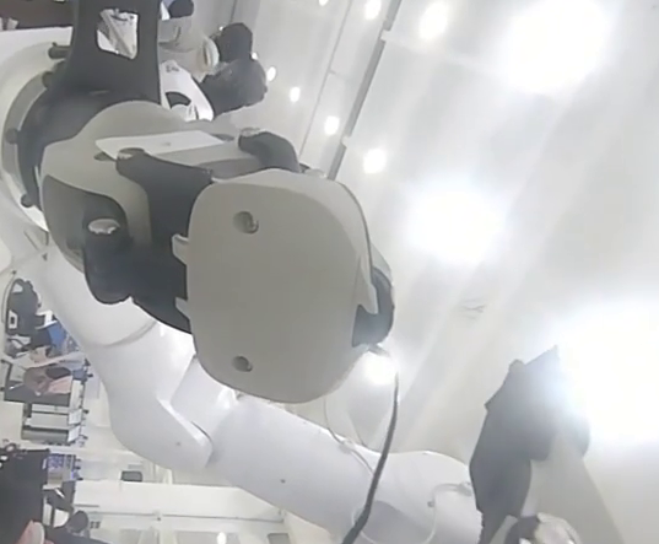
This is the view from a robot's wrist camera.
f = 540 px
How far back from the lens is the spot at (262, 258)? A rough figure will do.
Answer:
128 millimetres
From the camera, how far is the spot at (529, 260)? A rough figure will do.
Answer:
5272 millimetres
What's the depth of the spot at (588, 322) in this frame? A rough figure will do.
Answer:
4949 millimetres
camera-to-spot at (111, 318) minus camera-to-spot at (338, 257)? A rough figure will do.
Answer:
215 millimetres
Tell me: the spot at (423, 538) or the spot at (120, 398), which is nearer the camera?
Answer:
The spot at (120, 398)
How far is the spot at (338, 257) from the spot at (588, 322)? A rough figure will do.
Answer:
5274 millimetres
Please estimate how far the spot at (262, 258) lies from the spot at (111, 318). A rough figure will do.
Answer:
249 millimetres
